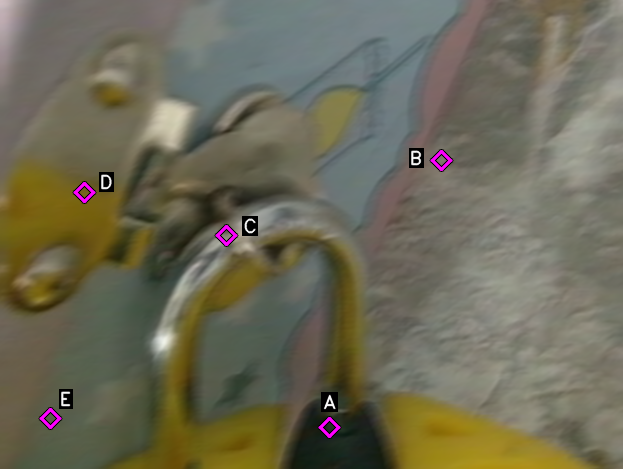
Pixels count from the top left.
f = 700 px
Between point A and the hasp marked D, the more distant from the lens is point A.
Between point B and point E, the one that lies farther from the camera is point B.
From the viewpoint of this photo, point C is 64 mm away.
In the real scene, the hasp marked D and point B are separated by 65 mm, point to point.
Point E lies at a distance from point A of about 32 mm.
